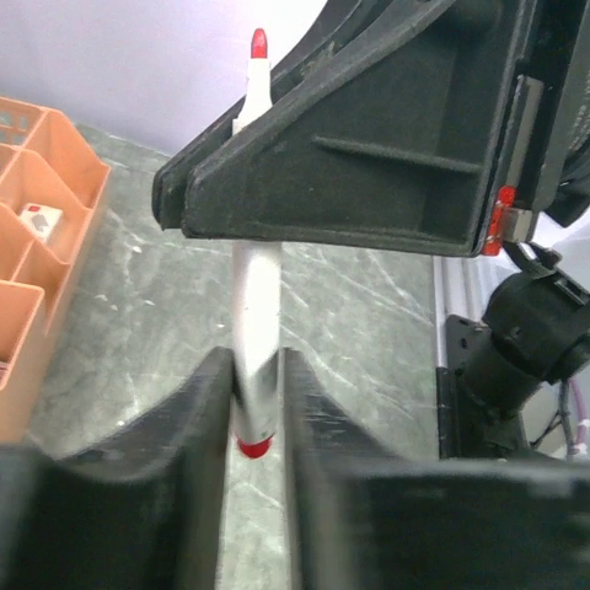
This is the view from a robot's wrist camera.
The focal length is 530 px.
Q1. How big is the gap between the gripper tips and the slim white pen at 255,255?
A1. about 3.6 cm

